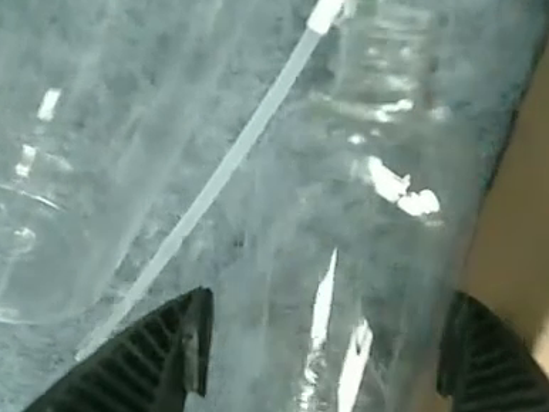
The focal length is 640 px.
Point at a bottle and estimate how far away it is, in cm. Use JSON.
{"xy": [356, 262], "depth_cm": 14.6}
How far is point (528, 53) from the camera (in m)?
0.127
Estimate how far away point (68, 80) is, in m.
0.132
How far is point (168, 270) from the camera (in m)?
0.149
